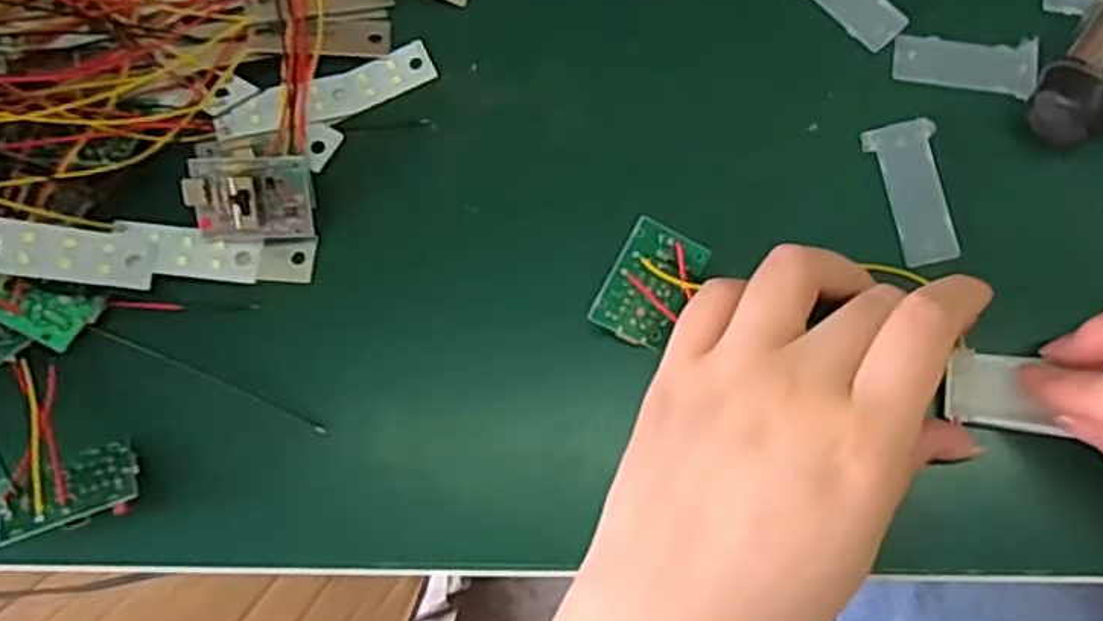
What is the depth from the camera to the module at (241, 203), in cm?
27.3
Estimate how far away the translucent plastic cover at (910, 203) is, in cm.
28.3
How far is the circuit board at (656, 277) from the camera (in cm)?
26.6
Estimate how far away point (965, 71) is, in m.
0.295
